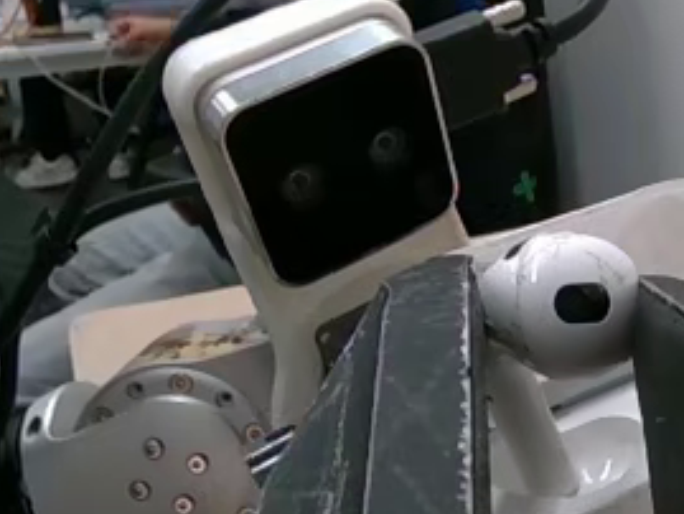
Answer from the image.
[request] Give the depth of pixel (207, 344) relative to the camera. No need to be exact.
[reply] 27 cm
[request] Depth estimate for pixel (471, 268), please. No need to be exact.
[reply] 10 cm
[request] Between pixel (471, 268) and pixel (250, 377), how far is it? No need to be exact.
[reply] 17 cm
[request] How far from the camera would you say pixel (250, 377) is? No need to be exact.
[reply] 26 cm
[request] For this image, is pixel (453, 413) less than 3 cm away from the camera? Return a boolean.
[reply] False
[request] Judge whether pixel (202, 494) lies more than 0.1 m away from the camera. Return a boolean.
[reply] True
